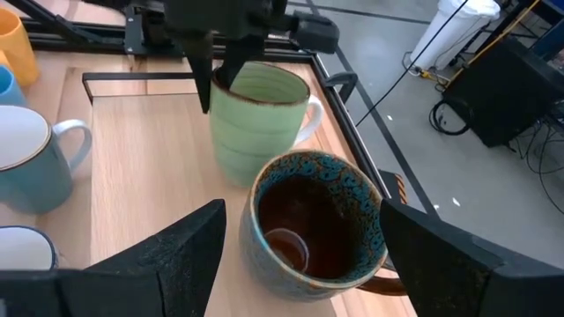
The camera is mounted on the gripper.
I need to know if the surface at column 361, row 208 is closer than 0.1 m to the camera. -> No.
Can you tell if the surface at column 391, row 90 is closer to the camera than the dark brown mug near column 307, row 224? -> No.
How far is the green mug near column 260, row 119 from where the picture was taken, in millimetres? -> 243 mm.
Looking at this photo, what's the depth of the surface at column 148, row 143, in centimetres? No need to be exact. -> 32 cm.
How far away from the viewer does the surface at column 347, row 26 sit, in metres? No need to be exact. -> 2.77 m.
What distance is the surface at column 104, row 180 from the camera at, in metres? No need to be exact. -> 0.28 m.
